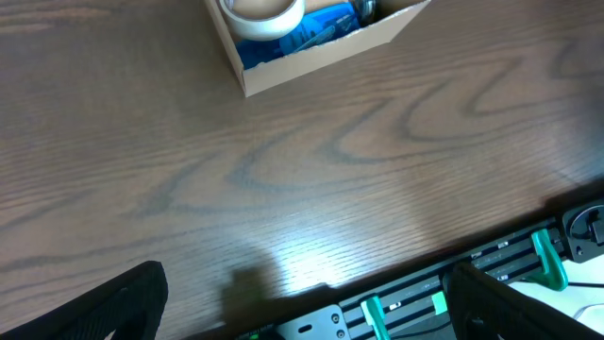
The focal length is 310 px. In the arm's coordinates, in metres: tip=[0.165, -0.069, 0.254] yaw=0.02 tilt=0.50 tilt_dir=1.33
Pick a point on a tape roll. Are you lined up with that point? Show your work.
Tape roll: pixel (262, 29)
Spot straight below the gripper: (270, 206)
Offset right in the image ≈ -0.013 m
Offset up in the image ≈ 0.184 m
Image right, in the arm's axes = (cos(yaw), sin(yaw)) = (cos(0.02), sin(0.02)) = (1.000, 0.020)
Image up, in the arm's axes = (-sin(yaw), cos(yaw)) = (-0.020, 1.000)
Move = offset right × image right + offset up × image up = -0.013 × (1.000, 0.020) + 0.184 × (-0.020, 1.000) = (-0.017, 0.184) m
Target = tip + move = (0.165, -0.069) + (-0.017, 0.184) = (0.148, 0.115) m
Length of the move = √((-0.017)² + 0.184²) = 0.185 m
Lined up (within 0.02 m)? 0.185 ≥ 0.02, so no
